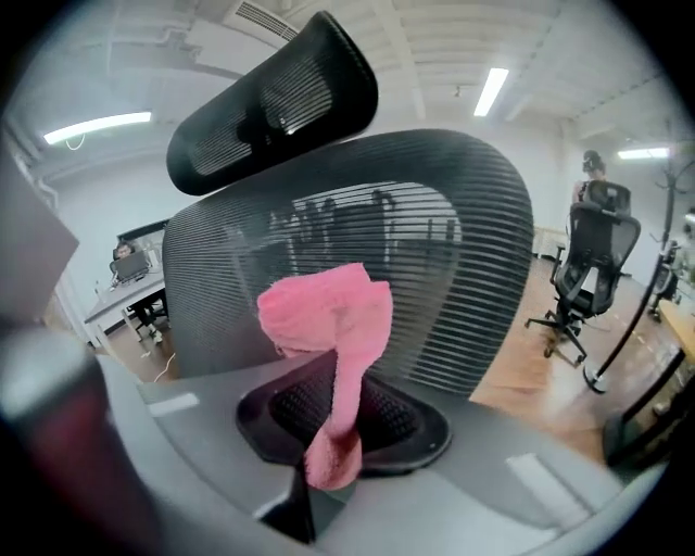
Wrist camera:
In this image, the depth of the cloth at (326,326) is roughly 3.9 inches.
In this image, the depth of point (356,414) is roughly 3.6 inches.
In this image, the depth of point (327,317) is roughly 3.8 inches.
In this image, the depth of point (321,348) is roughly 3.9 inches.
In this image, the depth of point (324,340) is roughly 3.9 inches.
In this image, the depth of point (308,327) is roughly 3.9 inches.
